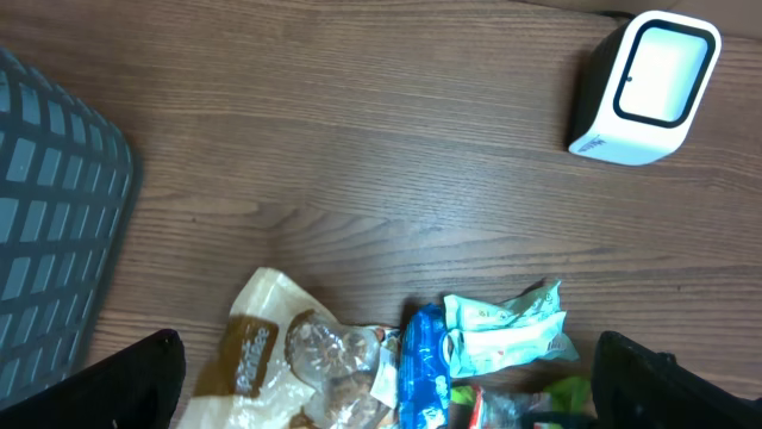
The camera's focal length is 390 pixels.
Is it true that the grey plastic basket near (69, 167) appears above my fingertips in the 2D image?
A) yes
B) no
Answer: A) yes
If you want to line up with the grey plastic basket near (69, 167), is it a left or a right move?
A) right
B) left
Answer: B) left
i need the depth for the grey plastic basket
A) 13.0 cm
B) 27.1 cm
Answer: B) 27.1 cm
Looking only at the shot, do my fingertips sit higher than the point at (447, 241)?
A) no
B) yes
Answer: A) no
